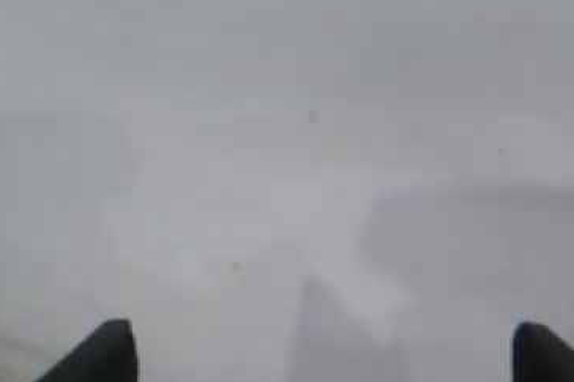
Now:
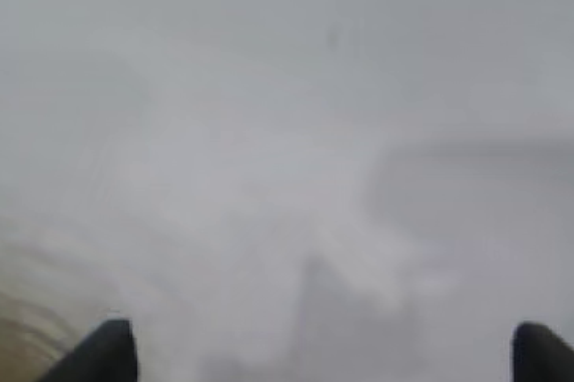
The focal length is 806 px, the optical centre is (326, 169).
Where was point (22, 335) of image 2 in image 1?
out of view
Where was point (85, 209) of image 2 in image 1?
[62, 299]
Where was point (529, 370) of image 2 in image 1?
on the gripper
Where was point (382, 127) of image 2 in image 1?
[351, 209]
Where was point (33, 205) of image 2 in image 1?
[11, 297]
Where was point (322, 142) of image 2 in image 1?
[293, 226]
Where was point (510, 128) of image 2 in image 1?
[474, 207]
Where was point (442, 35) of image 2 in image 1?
[405, 118]
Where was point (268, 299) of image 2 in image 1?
out of view
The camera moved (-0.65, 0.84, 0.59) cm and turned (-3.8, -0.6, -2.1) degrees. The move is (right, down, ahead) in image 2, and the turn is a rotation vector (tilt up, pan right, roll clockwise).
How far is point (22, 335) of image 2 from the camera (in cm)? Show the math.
Match in image 1: out of view, so can't triangulate
Depth by eye ~ 24.8 cm
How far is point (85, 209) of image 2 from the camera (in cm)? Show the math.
Match in image 1: (62, 299)
Lens distortion: small
Corrected for the turn = (62, 299) rotated by (3.8, 0.6, 2.1) degrees = (70, 235)
Parallax in y = 235 - 209 = 26 px
Pixels from centre = 235 - 169 = 66 px
Depth = (focal length * move down - pixels from centre * move ahead) / parallax = (806 * 0.84 - 66 * 0.59) / 26 = (677.04 - 38.94) / 26 = 638.1 / 26 = 24.5 cm
